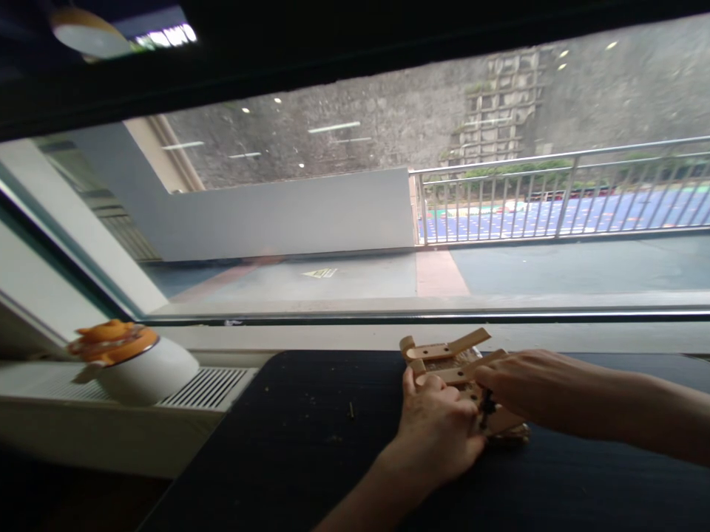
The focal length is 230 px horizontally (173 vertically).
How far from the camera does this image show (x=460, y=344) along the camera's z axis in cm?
38.2

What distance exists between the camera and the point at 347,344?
1.730 ft

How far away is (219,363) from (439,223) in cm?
270.8

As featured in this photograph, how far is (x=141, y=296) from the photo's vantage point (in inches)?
35.07

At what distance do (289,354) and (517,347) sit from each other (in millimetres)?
476

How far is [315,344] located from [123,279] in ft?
2.524

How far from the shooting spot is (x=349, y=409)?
0.369 m

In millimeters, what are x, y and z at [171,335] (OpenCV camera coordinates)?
(-506, 257, 715)

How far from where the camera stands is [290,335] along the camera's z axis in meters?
0.594

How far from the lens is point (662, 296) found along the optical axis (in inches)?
18.95

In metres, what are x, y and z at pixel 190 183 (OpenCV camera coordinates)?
(-2.074, -1.408, 3.214)

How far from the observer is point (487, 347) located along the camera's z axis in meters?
0.435

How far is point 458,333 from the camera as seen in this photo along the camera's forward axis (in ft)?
1.672

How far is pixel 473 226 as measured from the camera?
2622mm

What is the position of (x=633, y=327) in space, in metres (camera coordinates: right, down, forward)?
(0.563, 0.167, 0.402)
